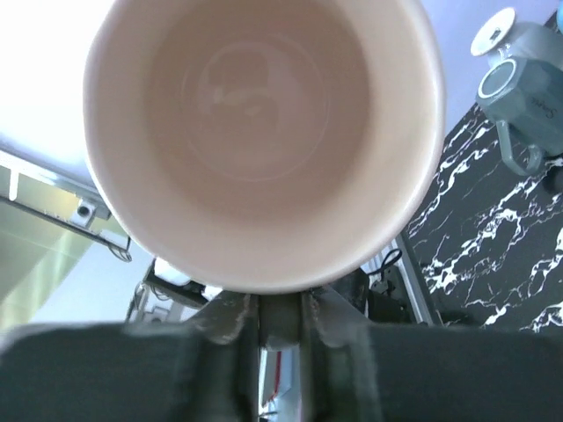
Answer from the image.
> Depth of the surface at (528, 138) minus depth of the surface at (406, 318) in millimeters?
-111mm
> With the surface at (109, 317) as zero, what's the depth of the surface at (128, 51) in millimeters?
-1980mm
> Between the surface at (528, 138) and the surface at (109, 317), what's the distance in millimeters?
2258mm
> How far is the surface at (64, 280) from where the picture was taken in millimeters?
2156mm
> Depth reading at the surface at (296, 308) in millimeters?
104mm
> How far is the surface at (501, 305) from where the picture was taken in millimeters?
387mm
